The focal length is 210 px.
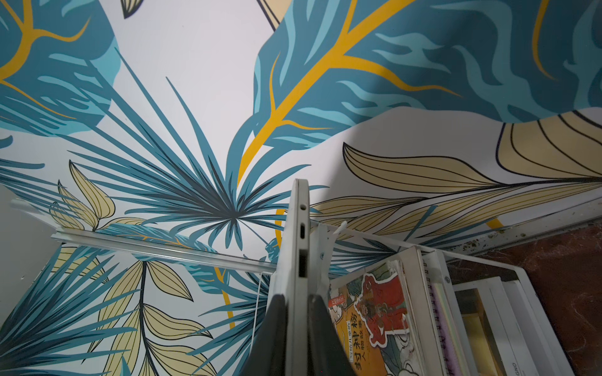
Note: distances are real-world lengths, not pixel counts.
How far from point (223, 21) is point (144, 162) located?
266mm

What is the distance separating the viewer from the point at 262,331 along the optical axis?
0.073m

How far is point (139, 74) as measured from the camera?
22.1cm

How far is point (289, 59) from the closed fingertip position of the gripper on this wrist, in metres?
0.186

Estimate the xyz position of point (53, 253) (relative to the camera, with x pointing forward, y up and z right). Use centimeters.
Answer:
(59.2, -18.1, -67.9)

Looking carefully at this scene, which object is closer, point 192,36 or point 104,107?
point 192,36

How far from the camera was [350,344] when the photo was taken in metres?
0.371

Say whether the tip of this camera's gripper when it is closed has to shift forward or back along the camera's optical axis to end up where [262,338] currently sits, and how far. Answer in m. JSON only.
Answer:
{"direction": "back", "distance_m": 0.026}

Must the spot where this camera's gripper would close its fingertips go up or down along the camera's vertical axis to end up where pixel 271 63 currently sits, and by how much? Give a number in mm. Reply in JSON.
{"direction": "up", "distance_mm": 156}

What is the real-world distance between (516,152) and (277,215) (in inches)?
14.39

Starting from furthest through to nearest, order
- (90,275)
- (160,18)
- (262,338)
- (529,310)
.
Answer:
1. (90,275)
2. (529,310)
3. (160,18)
4. (262,338)

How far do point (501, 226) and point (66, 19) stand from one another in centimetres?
63.3

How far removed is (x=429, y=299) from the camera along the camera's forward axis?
25.2cm

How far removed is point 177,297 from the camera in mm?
627

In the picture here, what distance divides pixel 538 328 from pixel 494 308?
0.153ft

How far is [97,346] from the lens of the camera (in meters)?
0.529

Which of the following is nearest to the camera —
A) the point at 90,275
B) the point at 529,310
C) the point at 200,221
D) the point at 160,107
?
the point at 160,107

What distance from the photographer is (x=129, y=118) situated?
10.67 inches

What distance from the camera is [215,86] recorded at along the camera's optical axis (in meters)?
0.222

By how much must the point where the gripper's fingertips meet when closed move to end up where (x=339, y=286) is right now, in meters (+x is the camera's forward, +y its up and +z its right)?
(0.339, -0.144, 0.088)

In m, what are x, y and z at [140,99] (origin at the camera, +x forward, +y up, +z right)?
(0.246, 0.092, -0.181)

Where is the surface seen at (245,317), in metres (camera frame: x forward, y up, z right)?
(0.655, -0.383, -0.158)

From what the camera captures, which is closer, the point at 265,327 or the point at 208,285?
the point at 265,327

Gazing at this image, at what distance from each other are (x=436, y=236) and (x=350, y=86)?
37.6 cm

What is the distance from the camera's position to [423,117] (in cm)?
22.4

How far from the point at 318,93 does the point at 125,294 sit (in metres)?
0.734

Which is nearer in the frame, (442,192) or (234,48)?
(234,48)
